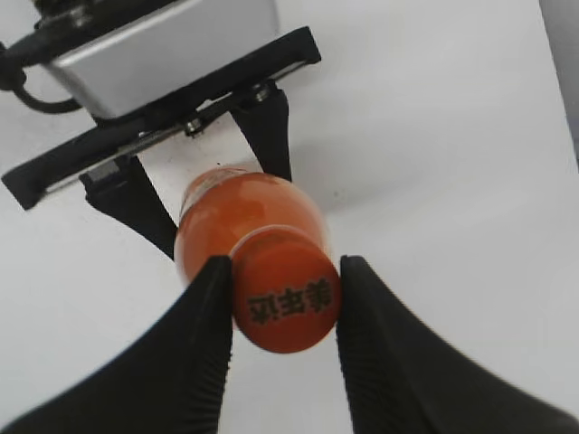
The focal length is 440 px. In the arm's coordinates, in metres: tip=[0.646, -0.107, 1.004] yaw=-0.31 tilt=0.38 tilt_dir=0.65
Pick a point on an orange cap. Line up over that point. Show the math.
Orange cap: pixel (285, 302)
Spot straight below the gripper: (287, 293)
Error right in the picture ≈ -0.002 m
Error up in the picture ≈ 0.000 m
Picture right, in the arm's axes = (cos(yaw), sin(yaw)) = (cos(-0.31), sin(-0.31)) = (0.952, -0.305)
Picture up, in the arm's axes = (-sin(yaw), cos(yaw)) = (0.305, 0.952)
Move = error right × picture right + error up × picture up = -0.002 × (0.952, -0.305) + 0.000 × (0.305, 0.952) = (-0.002, 0.001) m
Target = tip + move = (0.646, -0.107) + (-0.002, 0.001) = (0.644, -0.106) m
Distance to move = √((-0.002)² + 0.001²) = 0.002 m
Lined up before the move (within 0.02 m)? 0.002 < 0.02, so yes
